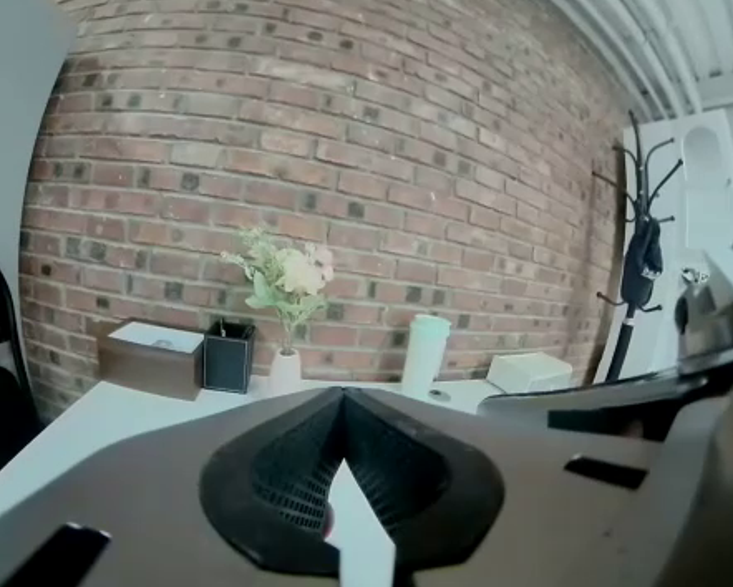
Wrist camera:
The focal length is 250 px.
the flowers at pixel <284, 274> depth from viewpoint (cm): 36.3
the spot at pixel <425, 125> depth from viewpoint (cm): 54.5
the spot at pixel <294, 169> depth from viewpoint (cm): 47.0
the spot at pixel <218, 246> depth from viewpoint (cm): 45.3
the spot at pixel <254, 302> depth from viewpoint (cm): 38.5
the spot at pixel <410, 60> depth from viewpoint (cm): 49.6
